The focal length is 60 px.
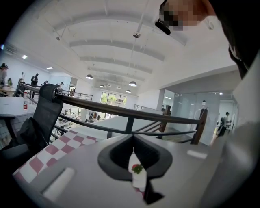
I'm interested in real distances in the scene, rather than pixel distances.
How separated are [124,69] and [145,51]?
211.2 cm

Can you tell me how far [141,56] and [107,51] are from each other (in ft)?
6.38

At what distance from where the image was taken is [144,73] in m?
4.27

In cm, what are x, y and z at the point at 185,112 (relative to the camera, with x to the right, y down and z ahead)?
(331.8, 52.5, 301.8)

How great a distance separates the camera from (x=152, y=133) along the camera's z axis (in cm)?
63.4

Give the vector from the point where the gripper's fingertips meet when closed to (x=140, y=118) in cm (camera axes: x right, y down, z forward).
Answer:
(7.7, 8.8, 46.9)

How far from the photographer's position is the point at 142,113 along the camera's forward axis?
0.57 metres

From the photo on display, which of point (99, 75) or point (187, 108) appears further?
point (99, 75)

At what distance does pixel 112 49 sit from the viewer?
260.2cm

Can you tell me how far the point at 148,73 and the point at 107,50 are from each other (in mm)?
3117

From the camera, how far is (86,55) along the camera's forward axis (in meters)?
2.93

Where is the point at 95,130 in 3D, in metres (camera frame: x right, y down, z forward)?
(-1.138, 0.828, 1.703)

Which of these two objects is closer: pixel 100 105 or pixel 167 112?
pixel 100 105

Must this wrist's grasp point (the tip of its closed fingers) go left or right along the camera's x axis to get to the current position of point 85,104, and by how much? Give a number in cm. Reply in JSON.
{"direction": "left", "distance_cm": 41.7}

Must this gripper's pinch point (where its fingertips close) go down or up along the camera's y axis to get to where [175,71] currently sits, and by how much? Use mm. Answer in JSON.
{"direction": "up", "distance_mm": 1323}

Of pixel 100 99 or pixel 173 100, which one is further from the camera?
pixel 100 99

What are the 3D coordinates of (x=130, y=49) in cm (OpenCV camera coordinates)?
(-0.7, -263.6, 239.5)

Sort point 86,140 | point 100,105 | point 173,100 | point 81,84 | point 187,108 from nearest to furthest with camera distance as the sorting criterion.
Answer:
point 86,140 → point 100,105 → point 187,108 → point 173,100 → point 81,84

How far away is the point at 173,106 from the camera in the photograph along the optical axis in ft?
12.04

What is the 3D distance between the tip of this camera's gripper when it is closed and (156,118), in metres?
0.55

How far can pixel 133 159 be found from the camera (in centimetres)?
31.5

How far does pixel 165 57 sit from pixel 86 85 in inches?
252.55

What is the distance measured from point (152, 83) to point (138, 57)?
6.027 ft

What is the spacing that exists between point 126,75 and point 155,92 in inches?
111.37

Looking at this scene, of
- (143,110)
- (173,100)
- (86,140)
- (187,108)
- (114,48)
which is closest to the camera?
(86,140)

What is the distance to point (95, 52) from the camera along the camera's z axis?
2.77 m

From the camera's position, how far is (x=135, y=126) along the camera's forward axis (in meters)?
2.11
